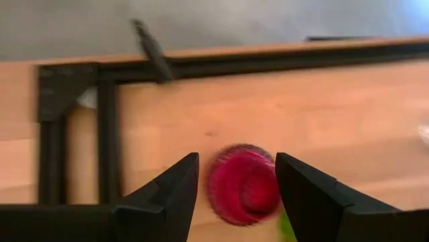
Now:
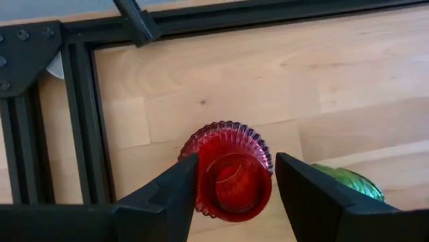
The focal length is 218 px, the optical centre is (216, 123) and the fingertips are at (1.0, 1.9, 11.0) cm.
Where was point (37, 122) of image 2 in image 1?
[63, 145]
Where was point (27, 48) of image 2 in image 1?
[69, 82]
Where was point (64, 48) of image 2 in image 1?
[99, 84]
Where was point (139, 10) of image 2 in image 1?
[163, 55]
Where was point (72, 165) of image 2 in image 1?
[90, 184]
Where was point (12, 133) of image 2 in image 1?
[41, 153]
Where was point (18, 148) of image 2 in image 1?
[45, 166]
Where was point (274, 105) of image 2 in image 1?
[271, 139]
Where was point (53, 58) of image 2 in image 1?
[86, 90]
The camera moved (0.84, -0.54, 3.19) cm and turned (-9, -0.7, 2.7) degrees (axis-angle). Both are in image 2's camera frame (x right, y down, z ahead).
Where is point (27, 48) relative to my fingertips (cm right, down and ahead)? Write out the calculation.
In image 1: (69, 82)
Lens distortion: small
Without the rotation = (69, 82) rotated by (9, 0.7, -2.7) degrees = (64, 53)
Parallax in x = 64 − 27 = 37 px
Pixels from centre = 64 − 216 = -152 px
Depth = (focal length × move right − pixels from centre × move ahead) ÷ parallax = (218 × 0.84 − (-152) × 3.19) ÷ 37 = (183.12 − (-484.88)) ÷ 37 = 668 ÷ 37 = 18.1 cm
Right of the camera ≈ -15.9 cm
Down from the camera ≈ -6.3 cm
Offset = (right, down, depth) − fingertips = (-15.9, -6.3, 18.1) − (1.0, 1.9, 11.0) = (-16.9, -8.2, 7.1) cm
If I closed now, would that point be between the fingertips? no
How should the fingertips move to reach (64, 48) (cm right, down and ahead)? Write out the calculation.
In image 1: (99, 84)
Lens distortion: small
Without the rotation = (99, 84) rotated by (9, 0.7, -2.7) degrees = (95, 54)
Parallax in x = 95 − 64 = 31 px
Pixels from centre = 95 − 216 = -121 px
Depth = (focal length × move right − pixels from centre × move ahead) ÷ parallax = (218 × 0.84 − (-121) × 3.19) ÷ 31 = (183.12 − (-385.99)) ÷ 31 = 569.11 ÷ 31 = 18.4 cm
Right of the camera ≈ -13.1 cm
Down from the camera ≈ -6.4 cm
Offset = (right, down, depth) − fingertips = (-13.1, -6.4, 18.4) − (1.0, 1.9, 11.0) = (-14.1, -8.3, 7.4) cm
If I closed now, would that point be between the fingertips? no
